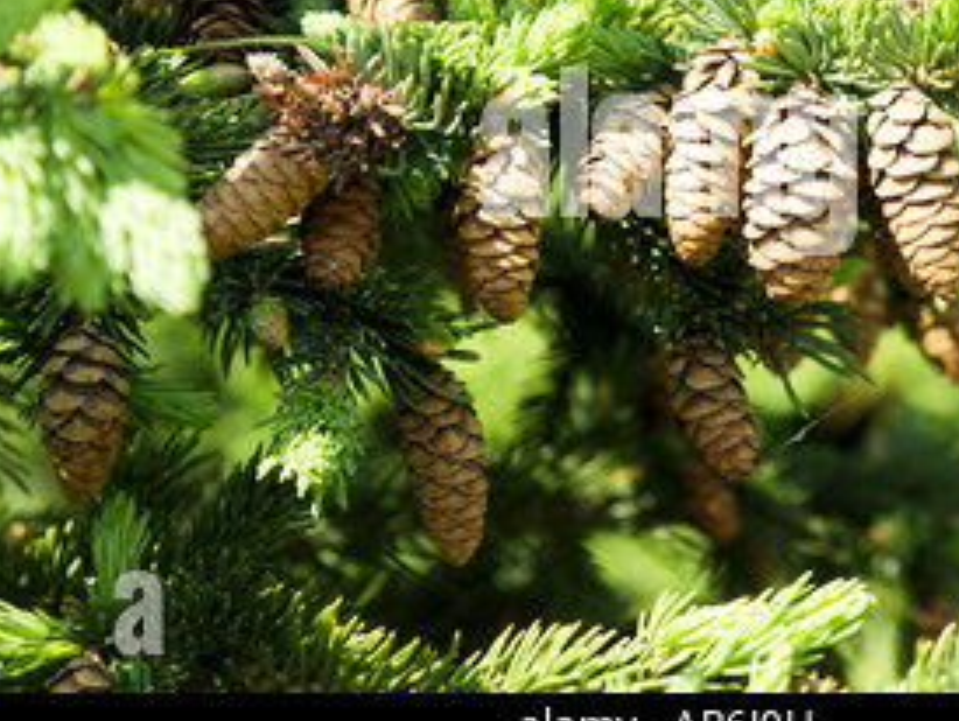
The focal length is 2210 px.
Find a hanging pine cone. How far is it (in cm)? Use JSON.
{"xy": [708, 148], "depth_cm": 43.9}
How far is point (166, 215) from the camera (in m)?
0.387
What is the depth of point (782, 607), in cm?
46.9
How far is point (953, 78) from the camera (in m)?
0.446
